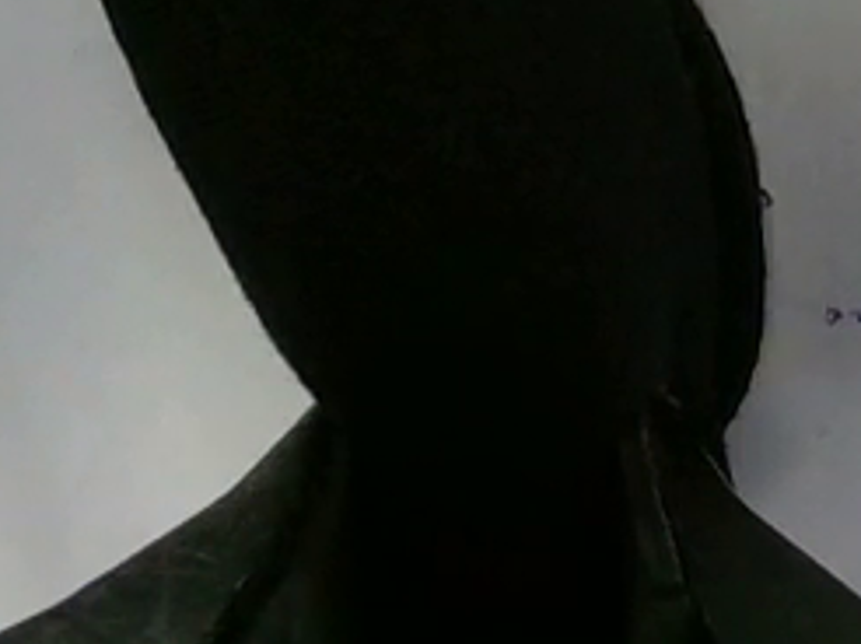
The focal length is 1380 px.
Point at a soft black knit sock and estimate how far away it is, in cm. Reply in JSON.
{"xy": [425, 54], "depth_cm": 12.1}
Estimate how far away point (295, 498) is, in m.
0.108
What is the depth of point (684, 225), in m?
0.137
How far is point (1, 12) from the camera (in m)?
0.180
